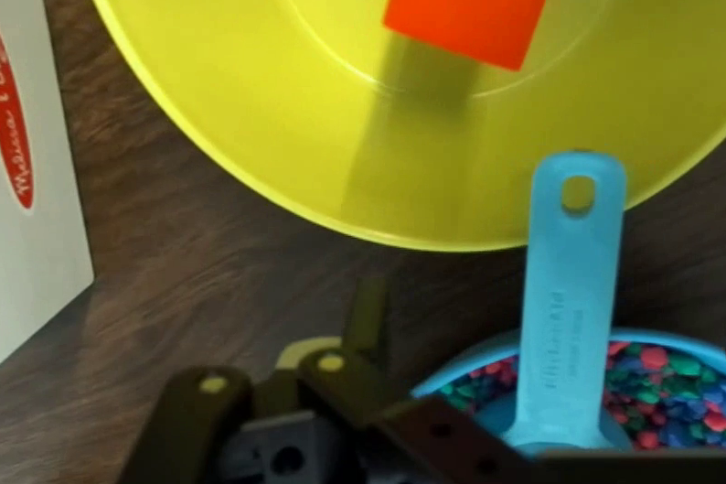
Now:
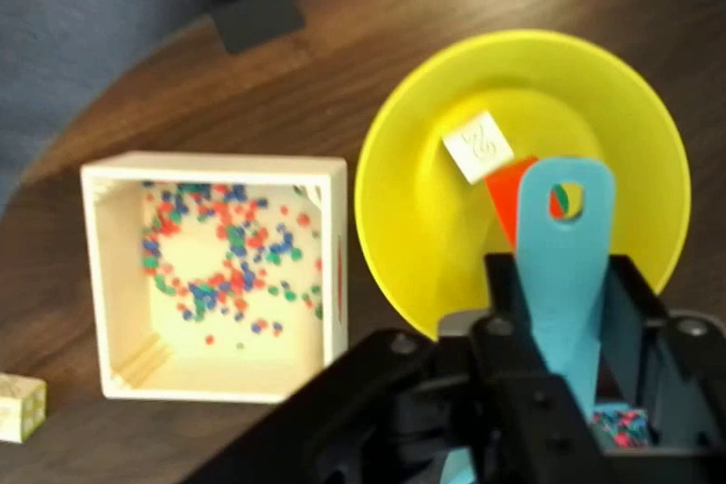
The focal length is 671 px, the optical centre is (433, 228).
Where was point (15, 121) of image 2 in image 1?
out of view
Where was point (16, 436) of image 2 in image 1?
out of view
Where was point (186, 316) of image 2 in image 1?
out of view
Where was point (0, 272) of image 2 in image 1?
out of view
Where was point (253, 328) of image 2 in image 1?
out of view
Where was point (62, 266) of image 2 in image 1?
out of view
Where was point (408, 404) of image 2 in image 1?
on the gripper
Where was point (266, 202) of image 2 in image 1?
out of view
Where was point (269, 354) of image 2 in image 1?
out of view
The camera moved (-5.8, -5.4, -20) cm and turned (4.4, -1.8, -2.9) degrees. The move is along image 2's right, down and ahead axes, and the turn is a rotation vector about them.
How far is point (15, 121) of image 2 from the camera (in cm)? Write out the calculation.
In image 1: out of view, so can't triangulate
Depth ≈ 103.7 cm
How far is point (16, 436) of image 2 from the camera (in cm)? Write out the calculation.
In image 1: out of view, so can't triangulate
Depth ≈ 42.9 cm
